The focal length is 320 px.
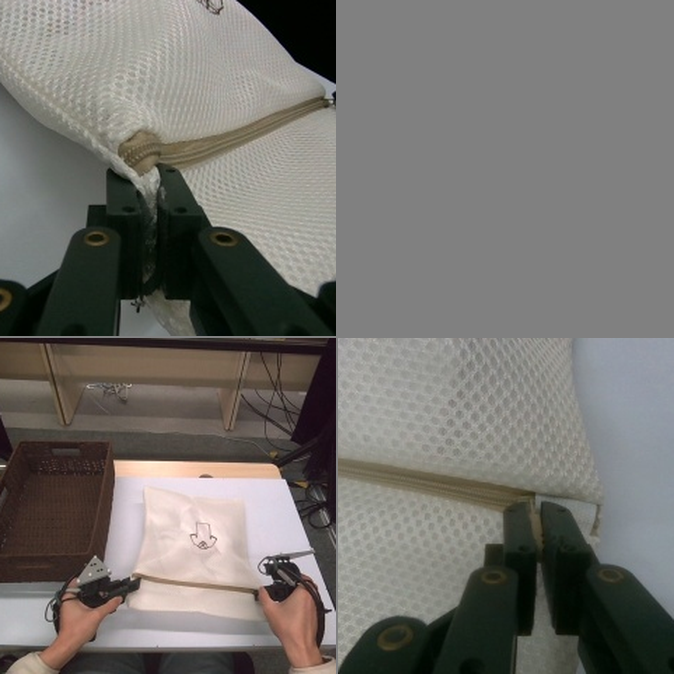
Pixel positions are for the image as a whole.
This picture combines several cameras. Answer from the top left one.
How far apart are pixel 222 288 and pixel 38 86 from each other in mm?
102

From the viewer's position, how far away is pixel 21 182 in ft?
0.524

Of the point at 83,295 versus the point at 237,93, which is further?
the point at 237,93

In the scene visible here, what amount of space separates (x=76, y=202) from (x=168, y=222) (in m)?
0.102

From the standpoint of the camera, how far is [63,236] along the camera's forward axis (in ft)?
0.494

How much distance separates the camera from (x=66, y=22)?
0.154 metres

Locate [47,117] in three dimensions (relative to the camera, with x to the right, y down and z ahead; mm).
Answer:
(-48, -20, 119)

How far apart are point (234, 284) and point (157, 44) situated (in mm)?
136

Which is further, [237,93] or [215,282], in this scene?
[237,93]

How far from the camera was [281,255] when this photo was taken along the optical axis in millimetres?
134

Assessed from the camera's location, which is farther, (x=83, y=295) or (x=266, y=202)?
(x=266, y=202)

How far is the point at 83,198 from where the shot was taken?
0.564ft

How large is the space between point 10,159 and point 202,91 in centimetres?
11.6

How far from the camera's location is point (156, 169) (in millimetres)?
110

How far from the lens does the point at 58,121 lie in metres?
0.113

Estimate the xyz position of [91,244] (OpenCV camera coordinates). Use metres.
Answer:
(-0.017, 0.017, 0.067)

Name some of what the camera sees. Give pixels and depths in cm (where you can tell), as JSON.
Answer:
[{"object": "bag", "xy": [134, 58]}, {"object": "zipper", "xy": [212, 141], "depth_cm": 19.0}]

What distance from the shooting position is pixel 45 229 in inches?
5.77
